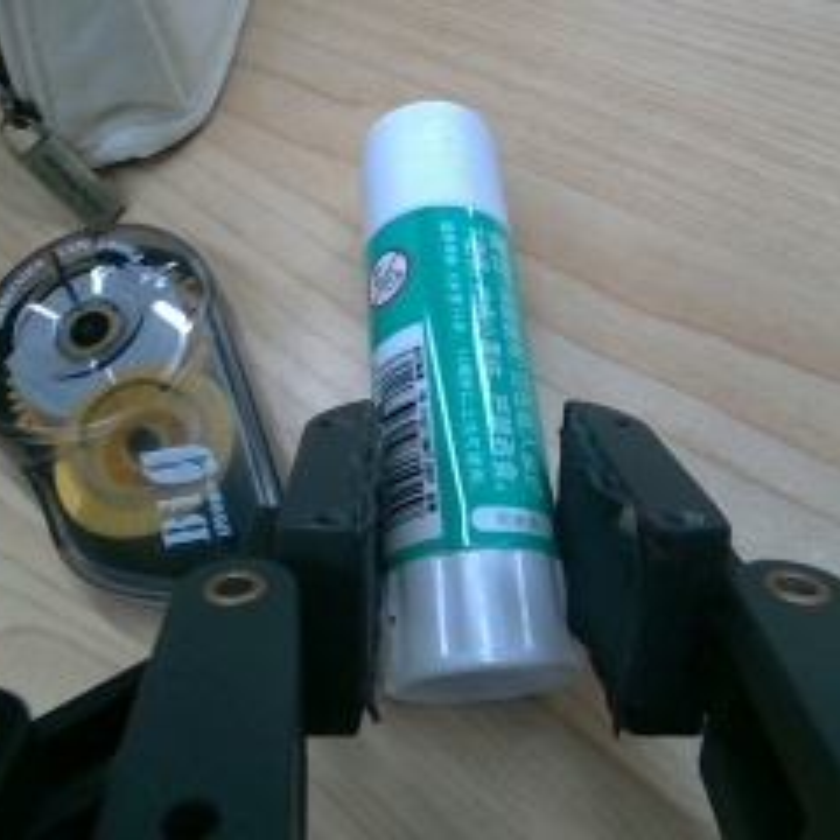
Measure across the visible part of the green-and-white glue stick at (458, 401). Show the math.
Real size ≈ 2.1 cm
Edge pixels: (376, 405), (537, 398)
Size in the image = √((537 − 376)² + (405 − 398)²) = 161 px
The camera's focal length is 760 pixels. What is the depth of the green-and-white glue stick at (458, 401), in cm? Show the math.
Distance from the camera = focal length × real size / size in the image = 760 × 2.1 / 161 = 9.9 cm
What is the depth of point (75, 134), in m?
0.163
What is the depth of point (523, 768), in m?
0.103
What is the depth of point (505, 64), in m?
0.171
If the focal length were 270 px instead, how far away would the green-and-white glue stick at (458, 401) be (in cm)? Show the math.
Distance from the camera = focal length × real size / size in the image = 270 × 2.1 / 161 = 3.5 cm
